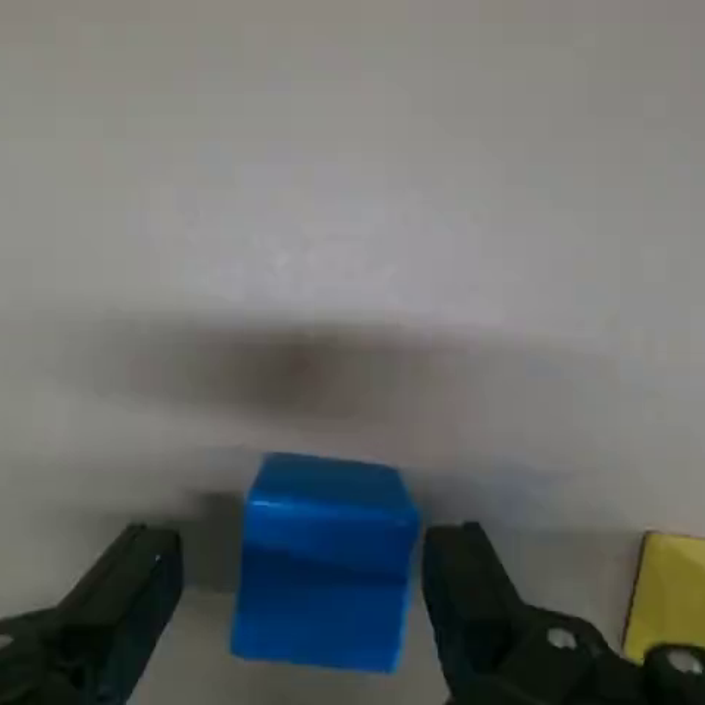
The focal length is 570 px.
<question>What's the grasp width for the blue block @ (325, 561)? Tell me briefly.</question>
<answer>The real-world width of the blue block @ (325, 561) is close to 1.9 in.</answer>
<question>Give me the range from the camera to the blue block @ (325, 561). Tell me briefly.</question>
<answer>The blue block @ (325, 561) has a depth from the camera of 6.2 in.</answer>
